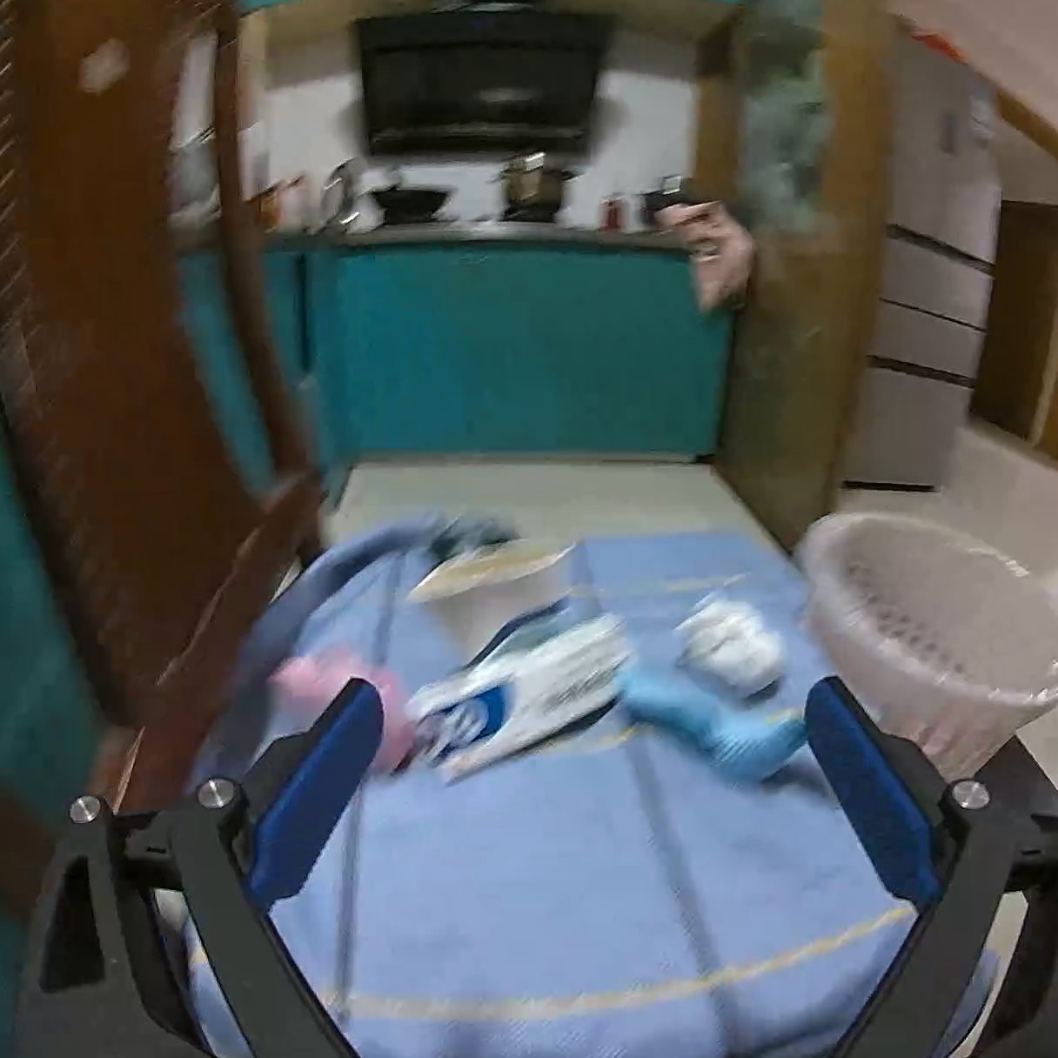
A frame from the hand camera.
Q: Which direction, left or right, would you tug the white tissue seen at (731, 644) to get it farther from the middle of the image?
A: Right.
Q: Swinging the camera right or left: which one points it more at the lined white basket seen at (943, 636)?
A: Right.
